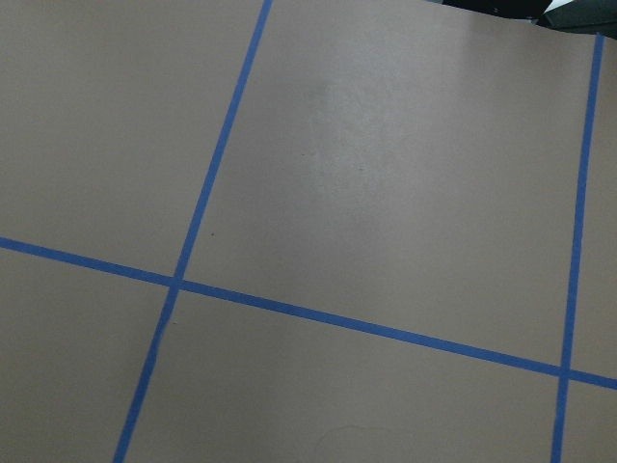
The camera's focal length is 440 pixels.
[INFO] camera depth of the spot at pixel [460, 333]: 0.45 meters
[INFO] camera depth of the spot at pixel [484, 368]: 0.44 meters
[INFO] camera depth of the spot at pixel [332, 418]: 0.42 meters
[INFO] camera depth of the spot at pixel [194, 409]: 0.42 meters
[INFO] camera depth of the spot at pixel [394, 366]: 0.44 meters
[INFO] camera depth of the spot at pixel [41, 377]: 0.42 meters
